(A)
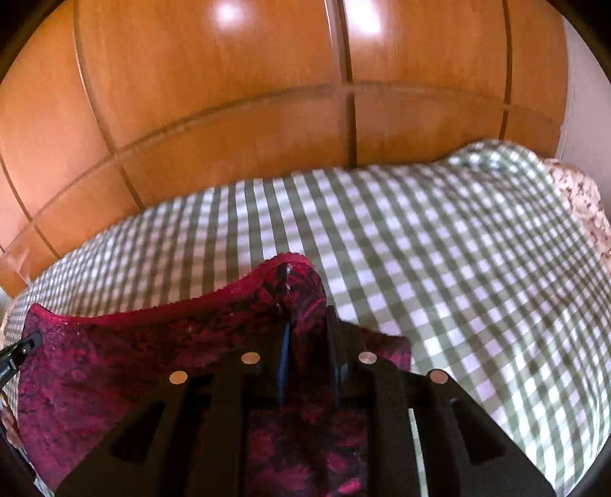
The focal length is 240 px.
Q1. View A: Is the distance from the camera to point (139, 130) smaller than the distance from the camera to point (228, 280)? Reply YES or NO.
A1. NO

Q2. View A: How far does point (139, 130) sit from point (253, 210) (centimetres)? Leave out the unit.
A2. 25.7

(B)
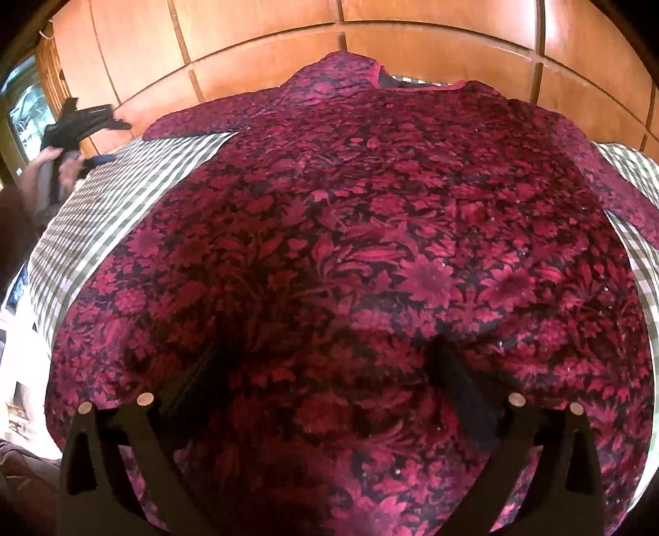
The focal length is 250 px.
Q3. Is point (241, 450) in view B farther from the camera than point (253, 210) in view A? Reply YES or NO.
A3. NO

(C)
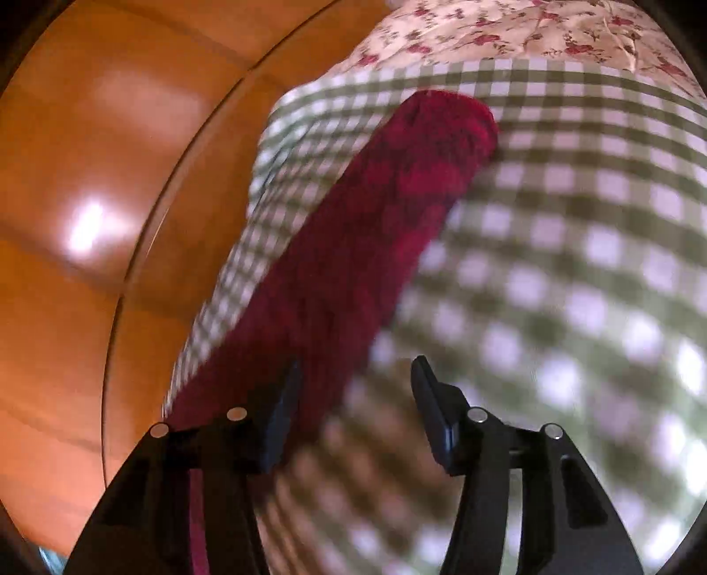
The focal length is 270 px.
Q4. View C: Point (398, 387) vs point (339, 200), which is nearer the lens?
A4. point (398, 387)

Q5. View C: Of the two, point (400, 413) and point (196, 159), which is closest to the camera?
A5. point (400, 413)

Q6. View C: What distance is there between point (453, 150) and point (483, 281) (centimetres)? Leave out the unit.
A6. 8.3

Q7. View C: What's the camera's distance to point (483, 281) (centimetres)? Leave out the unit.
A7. 10.8

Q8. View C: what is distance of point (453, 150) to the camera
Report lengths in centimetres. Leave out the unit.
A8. 13.3

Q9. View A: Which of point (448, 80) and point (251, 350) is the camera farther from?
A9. point (448, 80)

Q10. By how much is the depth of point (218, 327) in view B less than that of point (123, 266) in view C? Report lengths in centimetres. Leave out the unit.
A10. 18.2

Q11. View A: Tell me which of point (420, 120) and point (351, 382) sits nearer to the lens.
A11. point (351, 382)

